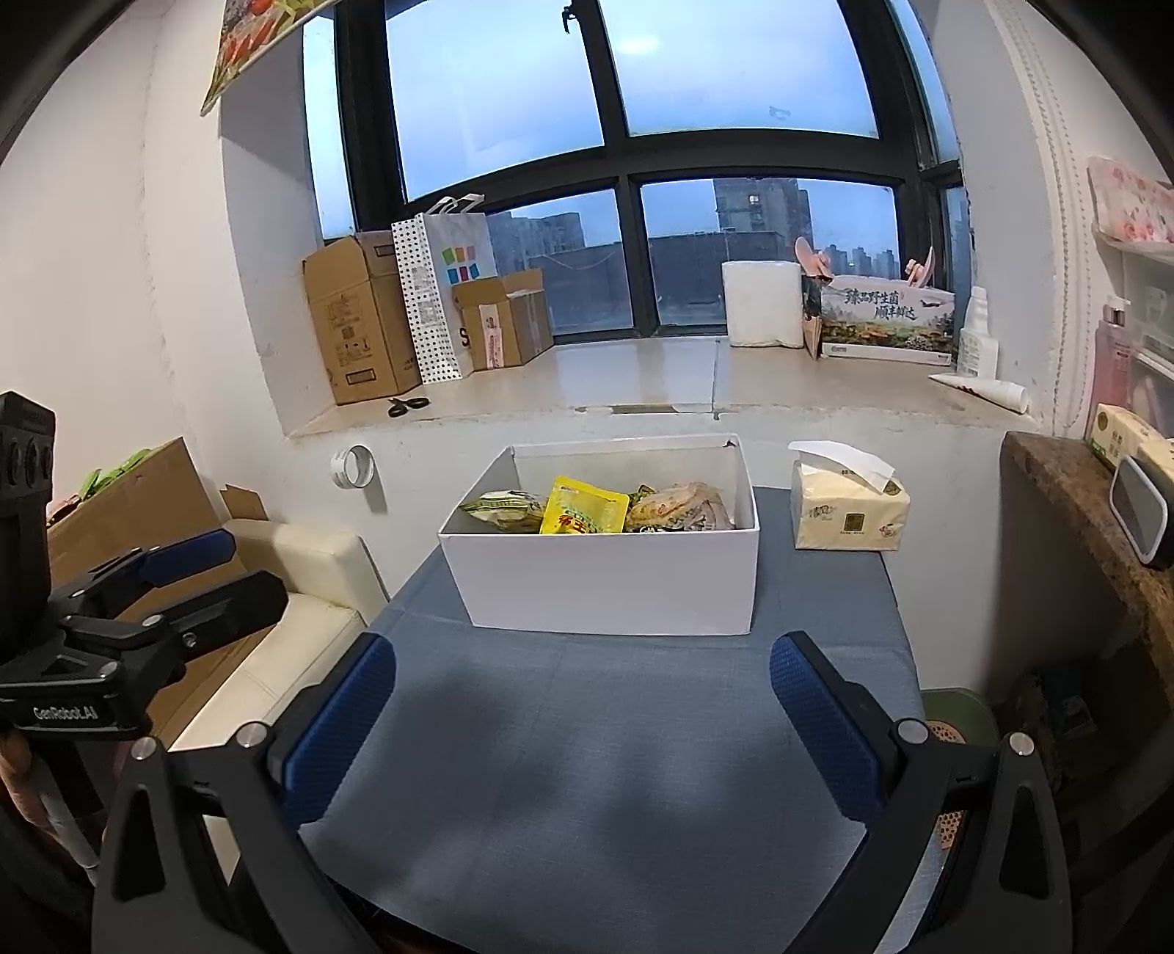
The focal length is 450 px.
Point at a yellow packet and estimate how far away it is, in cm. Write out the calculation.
Location: (577, 508)
Endpoints: (547, 503), (623, 523)
Span in the image = √((623 - 547)² + (523 - 503)²) = 79 px
True span ≈ 8.4 cm
Distance = focal length × true span / span in the image = 450 × 8.4 / 79 = 47.8 cm
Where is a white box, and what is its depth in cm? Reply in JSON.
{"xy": [621, 584], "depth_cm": 38.3}
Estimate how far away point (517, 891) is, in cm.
21.6
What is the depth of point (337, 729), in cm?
7.4
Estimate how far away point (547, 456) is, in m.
0.562
